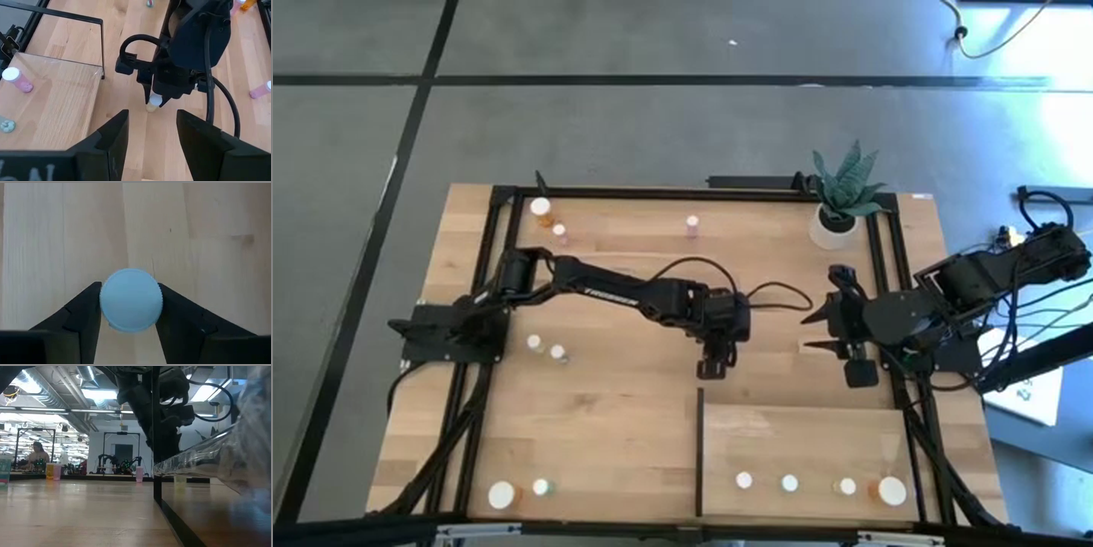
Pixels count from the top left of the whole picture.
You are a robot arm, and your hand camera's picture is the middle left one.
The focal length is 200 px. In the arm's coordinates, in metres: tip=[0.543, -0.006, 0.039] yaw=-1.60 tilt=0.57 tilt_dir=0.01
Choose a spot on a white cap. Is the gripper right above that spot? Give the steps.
White cap: at (131, 299)
Going straight down, the gripper lands at: (128, 293)
Offset right in the image ~ 0.000 m
Offset up in the image ~ -0.004 m
Image right, in the arm's axes = (cos(yaw), sin(yaw)) = (cos(-1.60), sin(-1.60)) = (-0.029, -1.000)
Image up, in the arm's axes = (-sin(yaw), cos(yaw)) = (1.000, -0.029)
Move = offset right * image right + offset up * image up = 0.000 * (-0.029, -1.000) + (-0.004) * (1.000, -0.029) = (-0.004, 0.000) m
Target = tip + move = (0.543, -0.006) + (-0.004, 0.000) = (0.539, -0.006) m
Length of the move = sqrt((-0.004)**2 + 0.000**2) = 0.004 m
Lined up (within 0.02 m)? 0.004 < 0.02, so yes
